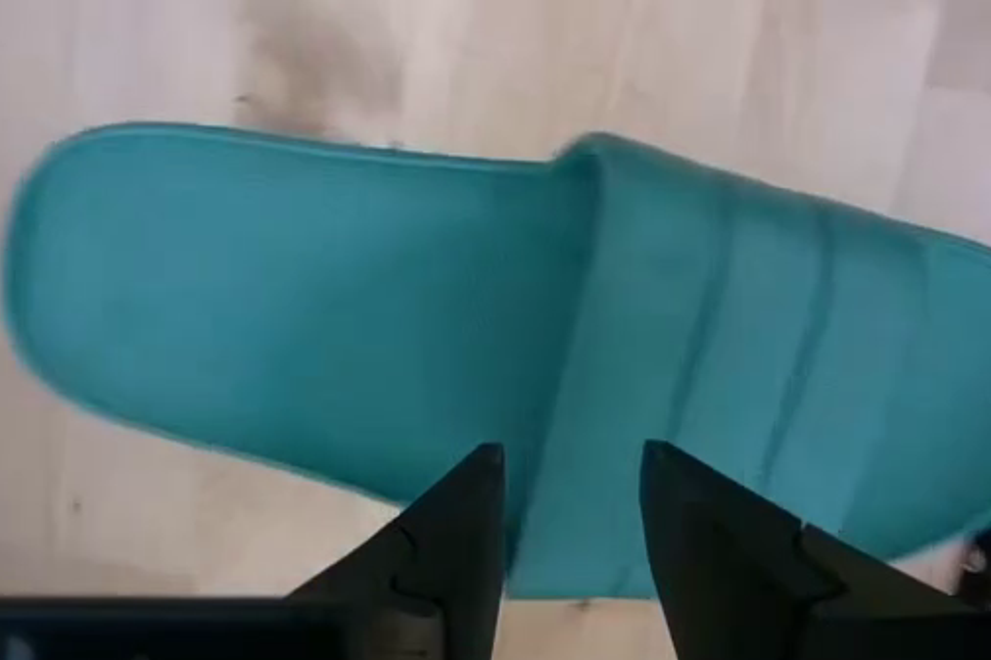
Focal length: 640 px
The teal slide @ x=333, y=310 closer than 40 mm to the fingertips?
no

